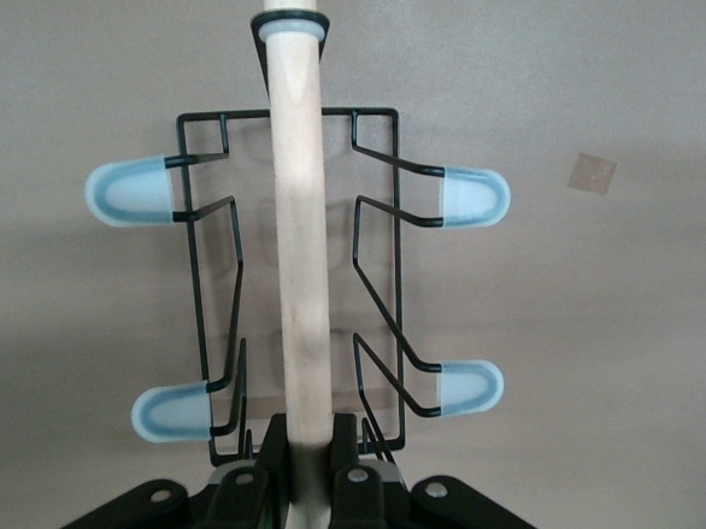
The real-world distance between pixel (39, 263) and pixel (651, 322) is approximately 16.9 inches.
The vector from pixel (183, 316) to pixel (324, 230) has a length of 8.4 inches.
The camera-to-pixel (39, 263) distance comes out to 11.5 inches.
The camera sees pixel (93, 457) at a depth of 12.9 inches.
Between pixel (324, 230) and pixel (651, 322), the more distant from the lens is pixel (651, 322).
